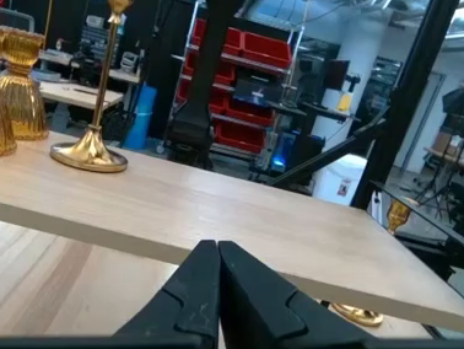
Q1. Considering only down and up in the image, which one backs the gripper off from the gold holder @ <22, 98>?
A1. down

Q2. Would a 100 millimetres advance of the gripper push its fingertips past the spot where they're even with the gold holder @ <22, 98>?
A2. no

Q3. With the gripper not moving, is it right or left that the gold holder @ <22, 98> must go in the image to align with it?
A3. right

